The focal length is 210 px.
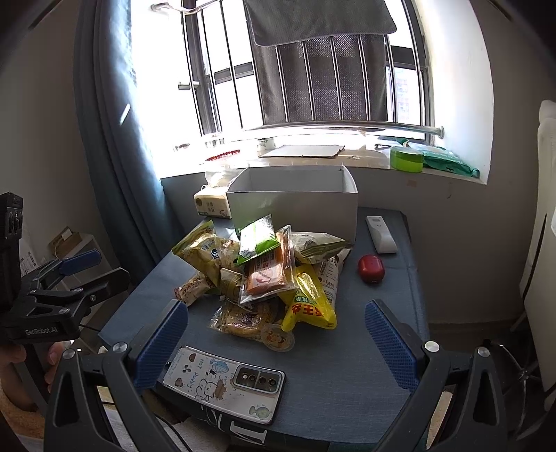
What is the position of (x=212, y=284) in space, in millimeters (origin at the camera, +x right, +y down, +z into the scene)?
(-108, 78, 362)

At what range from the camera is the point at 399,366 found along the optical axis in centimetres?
6.6

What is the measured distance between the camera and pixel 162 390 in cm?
21.4

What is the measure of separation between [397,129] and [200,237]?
917 mm

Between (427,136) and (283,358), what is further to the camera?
(427,136)

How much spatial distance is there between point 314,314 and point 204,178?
0.612m

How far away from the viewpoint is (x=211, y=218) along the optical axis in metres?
0.628

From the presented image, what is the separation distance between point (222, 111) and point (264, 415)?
4.006 feet

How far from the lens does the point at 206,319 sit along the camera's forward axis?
1.065 feet

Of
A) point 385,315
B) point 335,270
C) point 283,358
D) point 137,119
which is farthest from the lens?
point 137,119

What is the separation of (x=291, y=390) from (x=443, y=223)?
61.3cm

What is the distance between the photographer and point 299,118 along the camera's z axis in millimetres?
888

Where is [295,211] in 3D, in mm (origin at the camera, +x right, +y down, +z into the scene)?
(43, -57, 427)

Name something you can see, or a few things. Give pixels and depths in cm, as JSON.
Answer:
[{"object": "phone", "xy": [224, 382], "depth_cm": 22.2}, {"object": "white remote", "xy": [381, 234], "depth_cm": 40.8}, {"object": "white open-top box", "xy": [295, 204], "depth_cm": 41.8}, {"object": "table", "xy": [347, 365], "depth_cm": 23.1}, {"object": "red case", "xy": [371, 268], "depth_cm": 34.0}]

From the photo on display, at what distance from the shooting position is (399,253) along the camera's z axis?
0.389 metres

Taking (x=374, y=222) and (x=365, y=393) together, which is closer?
(x=365, y=393)

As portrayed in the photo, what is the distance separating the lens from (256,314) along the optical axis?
30.6 cm
